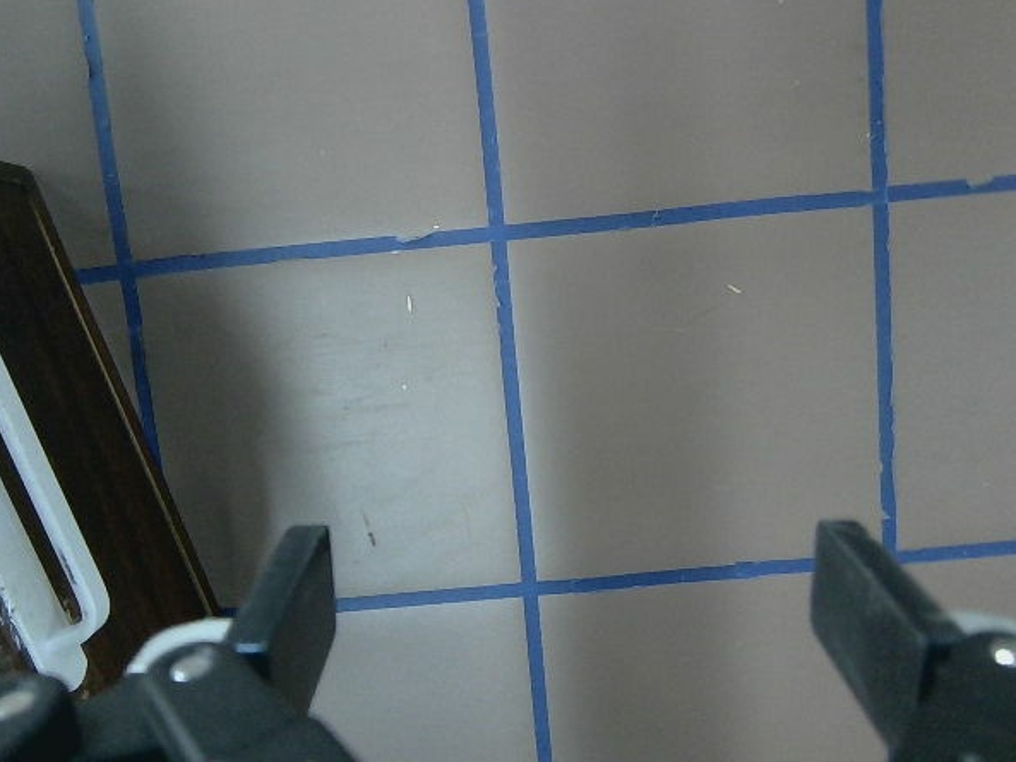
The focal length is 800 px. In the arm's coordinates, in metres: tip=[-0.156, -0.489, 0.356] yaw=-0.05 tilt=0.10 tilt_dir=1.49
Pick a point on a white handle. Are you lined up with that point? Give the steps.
White handle: pixel (52, 641)
Where the gripper would land: (544, 349)
Offset right in the picture ~ -0.224 m
Offset up in the picture ~ -0.111 m
Picture right, in the arm's axes = (cos(yaw), sin(yaw)) = (cos(-0.05), sin(-0.05)) = (0.999, -0.050)
Picture up, in the arm's axes = (-sin(yaw), cos(yaw)) = (0.050, 0.999)
Move = offset right * picture right + offset up * picture up = -0.224 * (0.999, -0.050) + (-0.111) * (0.050, 0.999) = (-0.229, -0.100) m
Target = tip + move = (-0.156, -0.489) + (-0.229, -0.100) = (-0.385, -0.589) m
Distance to move = sqrt((-0.229)**2 + (-0.100)**2) = 0.250 m
Lined up (within 0.02 m)? 0.250 >= 0.02, so no
